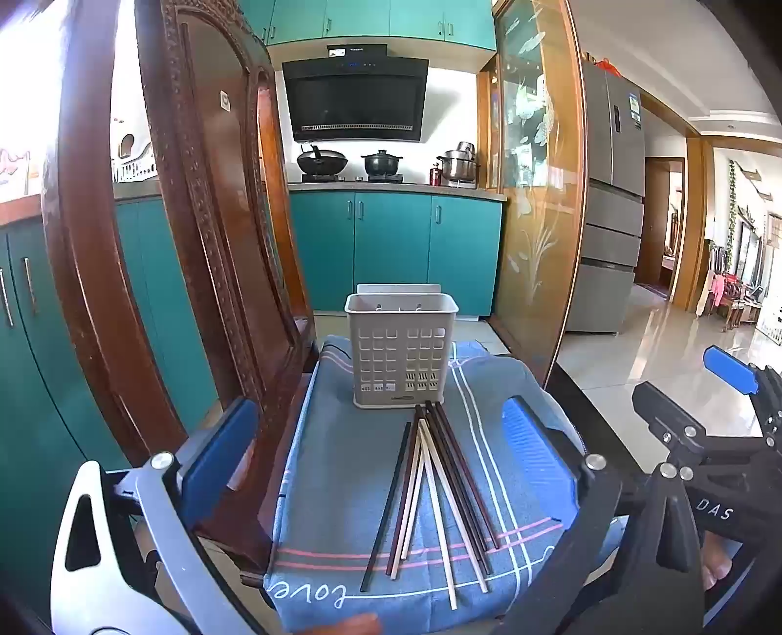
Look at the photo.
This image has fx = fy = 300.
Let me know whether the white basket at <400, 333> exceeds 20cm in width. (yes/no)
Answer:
No.
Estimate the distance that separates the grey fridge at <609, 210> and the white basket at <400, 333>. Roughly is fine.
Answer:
183cm.
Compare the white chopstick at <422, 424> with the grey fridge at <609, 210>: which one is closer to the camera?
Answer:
The white chopstick.
